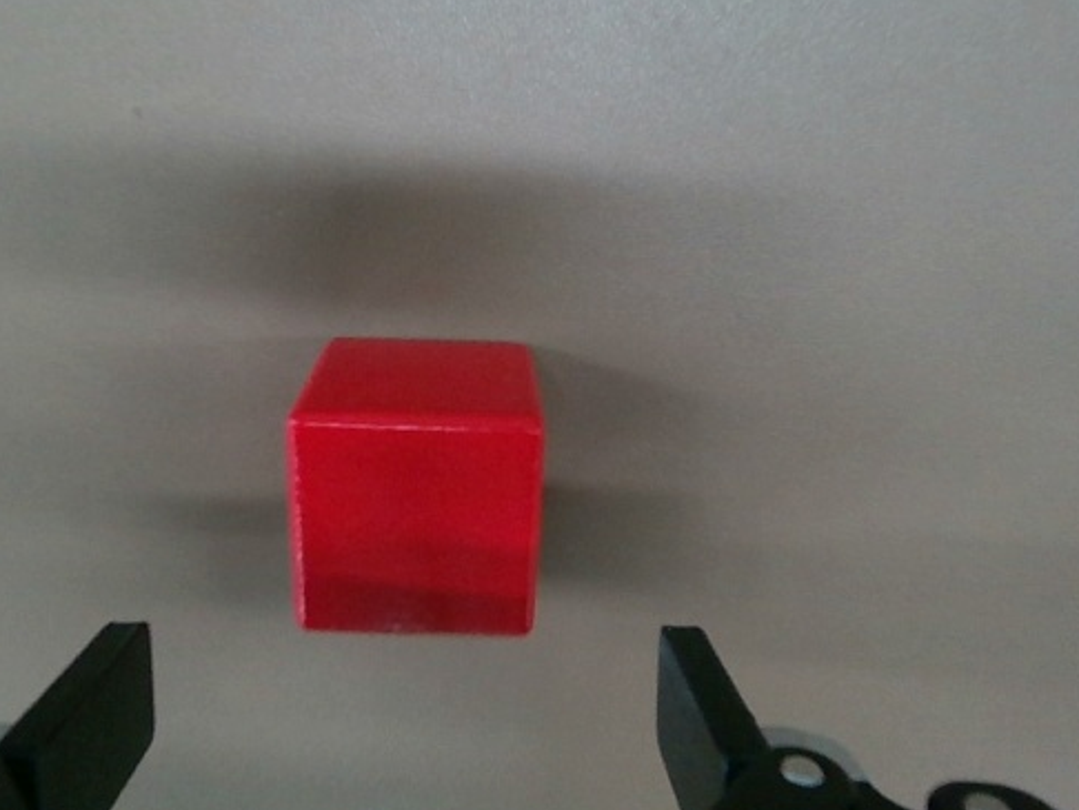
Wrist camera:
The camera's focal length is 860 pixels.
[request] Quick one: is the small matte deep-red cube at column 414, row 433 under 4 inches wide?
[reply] yes
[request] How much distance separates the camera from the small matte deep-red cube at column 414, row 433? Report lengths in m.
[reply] 0.163 meters.
